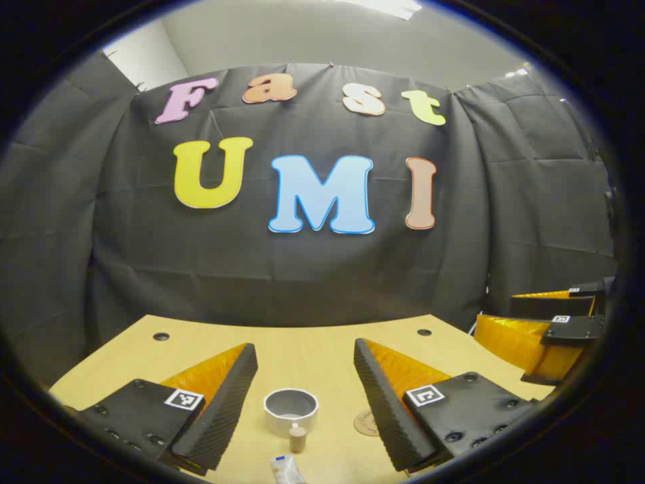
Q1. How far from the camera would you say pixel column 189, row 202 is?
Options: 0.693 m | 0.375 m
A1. 0.693 m

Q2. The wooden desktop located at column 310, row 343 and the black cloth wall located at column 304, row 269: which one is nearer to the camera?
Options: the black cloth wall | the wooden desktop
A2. the wooden desktop

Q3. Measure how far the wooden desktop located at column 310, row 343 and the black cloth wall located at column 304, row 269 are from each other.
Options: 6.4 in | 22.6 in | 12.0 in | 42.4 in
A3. 12.0 in

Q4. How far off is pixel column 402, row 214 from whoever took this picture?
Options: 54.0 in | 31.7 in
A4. 31.7 in

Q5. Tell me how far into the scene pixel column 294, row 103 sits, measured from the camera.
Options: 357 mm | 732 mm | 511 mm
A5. 732 mm

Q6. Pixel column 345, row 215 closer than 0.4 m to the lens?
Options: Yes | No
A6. No

